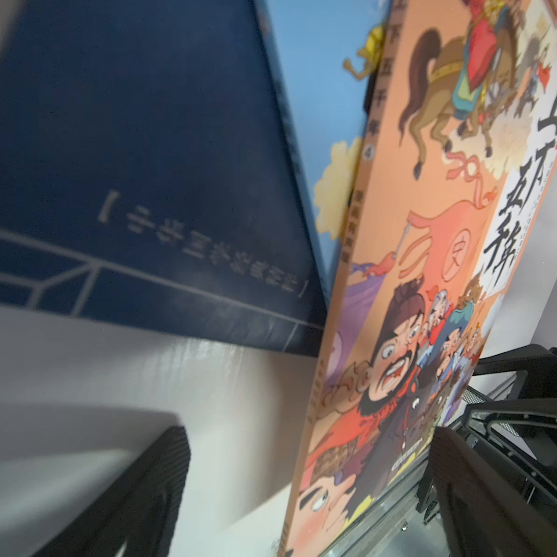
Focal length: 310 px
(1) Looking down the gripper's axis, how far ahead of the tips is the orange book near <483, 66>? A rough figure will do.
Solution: Approximately 4 centimeters
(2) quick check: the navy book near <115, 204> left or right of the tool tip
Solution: Left
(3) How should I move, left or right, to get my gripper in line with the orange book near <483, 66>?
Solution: Right
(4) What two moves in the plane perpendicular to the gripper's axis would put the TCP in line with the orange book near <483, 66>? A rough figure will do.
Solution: 5 centimeters right / 10 centimeters up
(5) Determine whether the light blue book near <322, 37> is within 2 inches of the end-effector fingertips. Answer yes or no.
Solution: No
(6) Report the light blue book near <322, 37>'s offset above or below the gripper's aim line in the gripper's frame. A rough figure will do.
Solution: 10 centimeters up
